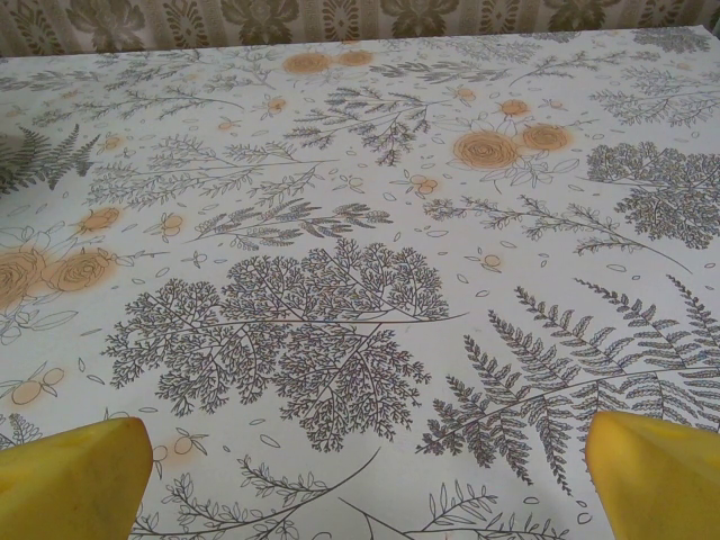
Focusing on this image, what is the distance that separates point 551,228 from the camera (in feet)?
0.754

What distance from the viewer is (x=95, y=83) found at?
1.191 ft

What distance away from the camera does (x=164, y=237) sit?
0.787 ft

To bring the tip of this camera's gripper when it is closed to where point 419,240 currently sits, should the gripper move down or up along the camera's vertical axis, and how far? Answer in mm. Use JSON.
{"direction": "up", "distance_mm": 51}

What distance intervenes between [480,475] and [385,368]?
0.176 feet

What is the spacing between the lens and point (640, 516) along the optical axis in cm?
7.8

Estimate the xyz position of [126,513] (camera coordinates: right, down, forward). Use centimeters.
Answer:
(-4.7, 4.8, 8.6)

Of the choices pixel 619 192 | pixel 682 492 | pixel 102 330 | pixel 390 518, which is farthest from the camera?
pixel 619 192

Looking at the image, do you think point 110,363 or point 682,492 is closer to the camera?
point 682,492

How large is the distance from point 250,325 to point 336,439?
67mm

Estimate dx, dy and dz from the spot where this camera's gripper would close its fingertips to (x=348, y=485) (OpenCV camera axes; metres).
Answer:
(-0.007, 0.041, 0.061)

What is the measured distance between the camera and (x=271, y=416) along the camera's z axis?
17.2 centimetres

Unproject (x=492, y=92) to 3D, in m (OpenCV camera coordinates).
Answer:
(0.095, -0.130, 0.322)

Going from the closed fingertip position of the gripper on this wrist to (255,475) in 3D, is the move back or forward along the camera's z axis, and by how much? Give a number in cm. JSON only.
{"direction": "forward", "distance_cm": 6.5}

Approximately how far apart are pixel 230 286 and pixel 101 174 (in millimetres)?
139

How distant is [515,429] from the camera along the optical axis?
0.537 feet

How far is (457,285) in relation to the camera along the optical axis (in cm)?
20.9

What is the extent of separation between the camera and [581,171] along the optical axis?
259mm

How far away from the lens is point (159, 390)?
0.594ft

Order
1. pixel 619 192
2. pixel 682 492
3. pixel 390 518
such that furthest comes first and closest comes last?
pixel 619 192, pixel 390 518, pixel 682 492

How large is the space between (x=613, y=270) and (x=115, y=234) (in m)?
0.262

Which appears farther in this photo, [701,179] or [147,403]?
[701,179]

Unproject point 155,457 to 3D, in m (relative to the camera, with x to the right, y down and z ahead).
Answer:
(-0.078, 0.071, 0.164)

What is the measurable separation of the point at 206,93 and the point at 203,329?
222mm

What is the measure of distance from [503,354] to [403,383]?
0.044m

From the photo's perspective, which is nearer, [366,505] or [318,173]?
[366,505]

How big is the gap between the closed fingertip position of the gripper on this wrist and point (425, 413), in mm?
82
